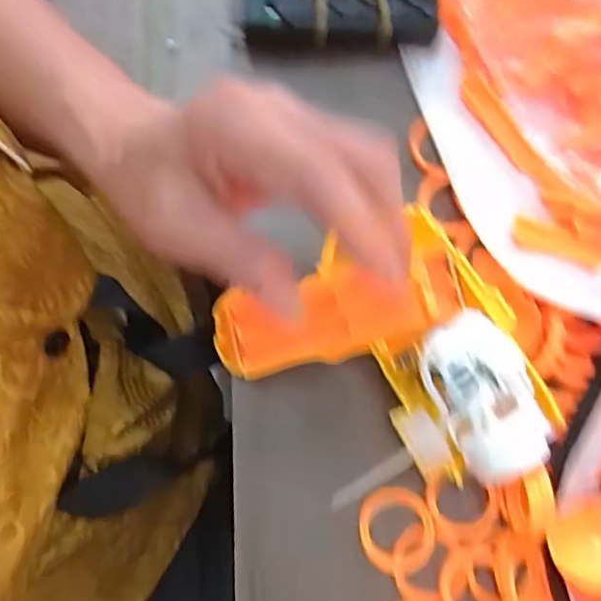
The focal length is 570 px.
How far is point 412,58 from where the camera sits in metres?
0.33

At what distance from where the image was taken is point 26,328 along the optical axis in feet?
0.73

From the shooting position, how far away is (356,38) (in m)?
0.32

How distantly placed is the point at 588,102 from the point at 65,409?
1.008 ft

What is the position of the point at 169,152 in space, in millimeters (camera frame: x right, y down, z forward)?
(-42, -48, 185)

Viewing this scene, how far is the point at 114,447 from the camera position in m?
0.31

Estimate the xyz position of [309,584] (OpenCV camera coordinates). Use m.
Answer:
(0.005, 0.139, 0.281)

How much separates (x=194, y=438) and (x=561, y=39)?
322 millimetres

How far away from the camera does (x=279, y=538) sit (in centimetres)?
28.6

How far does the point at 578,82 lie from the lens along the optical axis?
30.8 centimetres

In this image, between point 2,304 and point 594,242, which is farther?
point 594,242

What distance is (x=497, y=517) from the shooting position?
27.6 centimetres

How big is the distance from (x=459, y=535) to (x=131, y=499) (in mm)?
174

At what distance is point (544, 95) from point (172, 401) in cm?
28.1

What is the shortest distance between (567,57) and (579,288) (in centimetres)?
12.9

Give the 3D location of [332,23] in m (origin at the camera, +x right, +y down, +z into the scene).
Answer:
(0.018, -0.152, 0.315)

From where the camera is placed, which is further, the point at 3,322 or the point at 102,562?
the point at 102,562

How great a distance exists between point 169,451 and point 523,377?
8.27 inches

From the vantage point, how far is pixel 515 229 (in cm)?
29.6

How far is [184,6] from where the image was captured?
1.23 metres

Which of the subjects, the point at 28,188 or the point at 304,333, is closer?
the point at 28,188

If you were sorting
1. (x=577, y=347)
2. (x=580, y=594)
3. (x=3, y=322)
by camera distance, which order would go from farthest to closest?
(x=577, y=347)
(x=580, y=594)
(x=3, y=322)

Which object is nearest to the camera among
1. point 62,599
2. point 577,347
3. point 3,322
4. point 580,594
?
point 3,322
